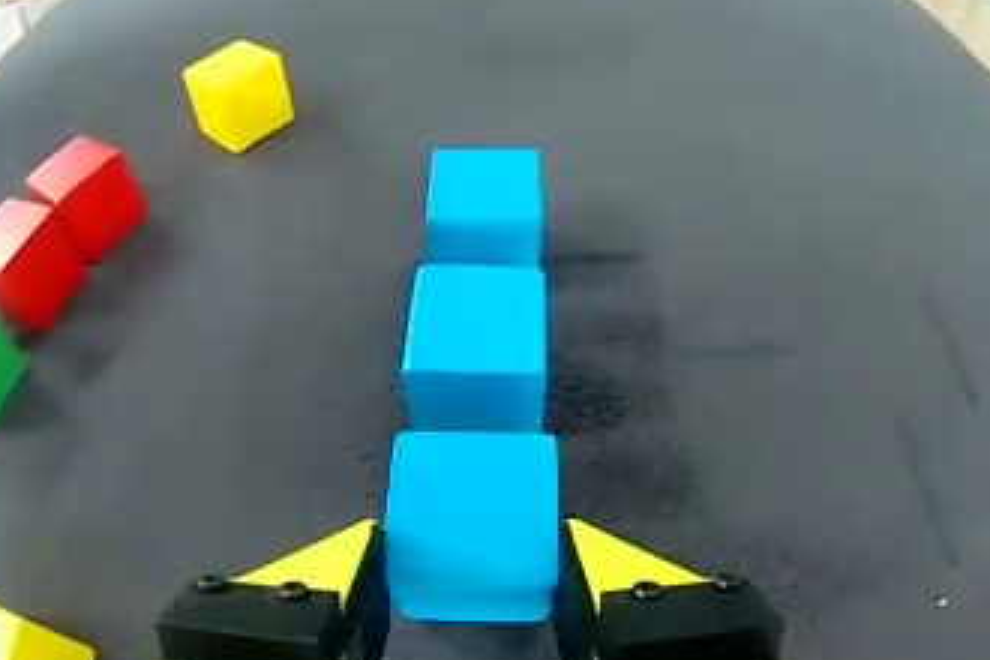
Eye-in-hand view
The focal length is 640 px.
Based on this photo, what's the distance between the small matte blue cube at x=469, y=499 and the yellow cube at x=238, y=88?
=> My estimate is 18.3 cm.
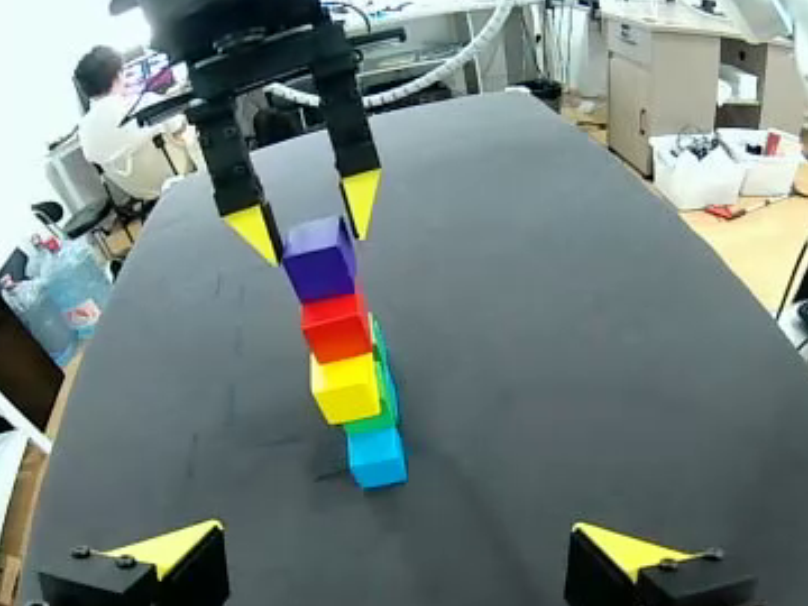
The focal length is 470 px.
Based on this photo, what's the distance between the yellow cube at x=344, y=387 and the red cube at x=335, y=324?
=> My estimate is 3.3 cm.
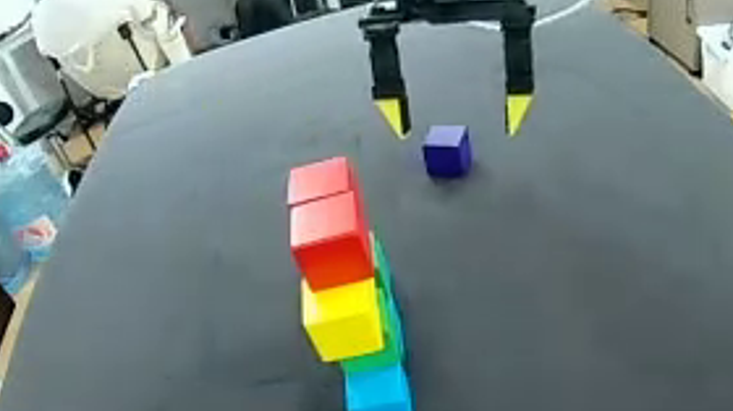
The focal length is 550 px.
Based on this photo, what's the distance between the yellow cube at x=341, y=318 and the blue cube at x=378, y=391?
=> My estimate is 5.6 cm.
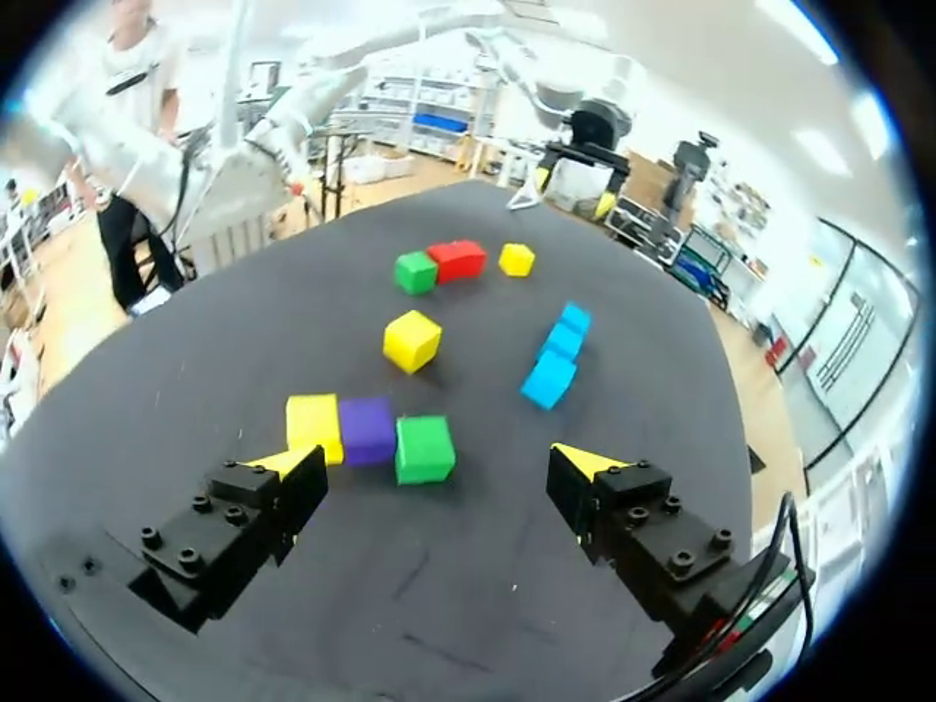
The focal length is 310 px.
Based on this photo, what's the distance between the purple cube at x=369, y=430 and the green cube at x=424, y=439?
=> My estimate is 3.1 cm.
